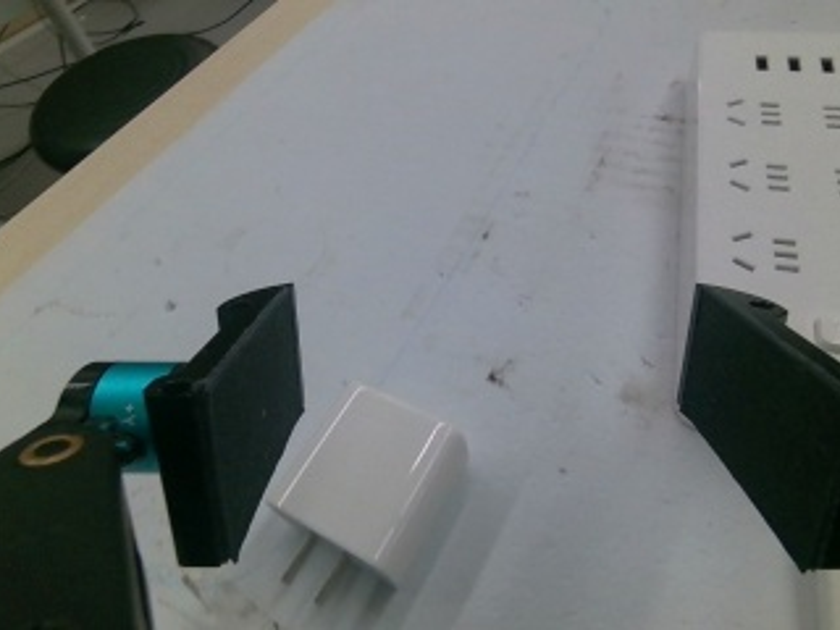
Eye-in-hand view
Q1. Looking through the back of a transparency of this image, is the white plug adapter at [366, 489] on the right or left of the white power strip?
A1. right

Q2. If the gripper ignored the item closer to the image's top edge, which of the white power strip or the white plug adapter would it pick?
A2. the white plug adapter

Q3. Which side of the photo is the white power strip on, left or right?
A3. right

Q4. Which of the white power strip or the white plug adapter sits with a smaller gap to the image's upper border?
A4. the white power strip

